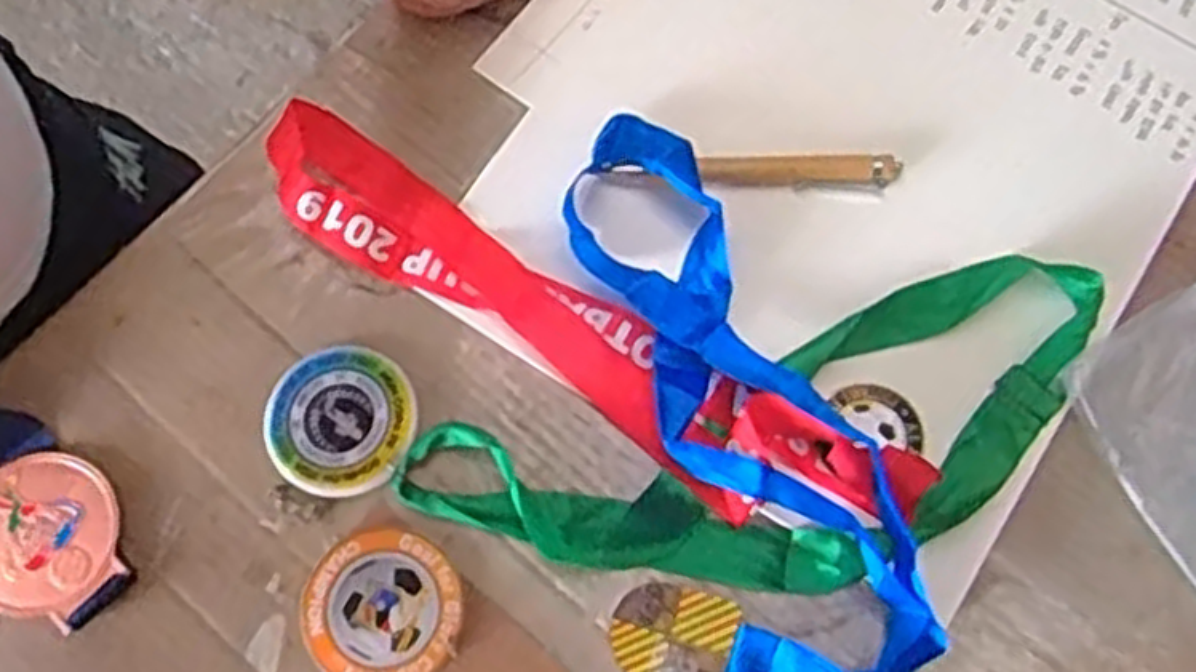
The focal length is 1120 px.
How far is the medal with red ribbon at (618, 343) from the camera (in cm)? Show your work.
Edges: (264, 143), (908, 518)
Physical span ≈ 30.3 cm
Apparent span = √((908 − 264)² + (518 − 143)²) = 745 px
Depth = focal length × physical span / apparent span = 1120 × 30.3 / 745 = 45.6 cm
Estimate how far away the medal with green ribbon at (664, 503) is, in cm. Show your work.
Edges: (394, 493), (1101, 282)
Physical span ≈ 29.4 cm
Apparent span = √((1101 − 394)² + (493 − 282)²) = 738 px
Depth = focal length × physical span / apparent span = 1120 × 29.4 / 738 = 44.6 cm
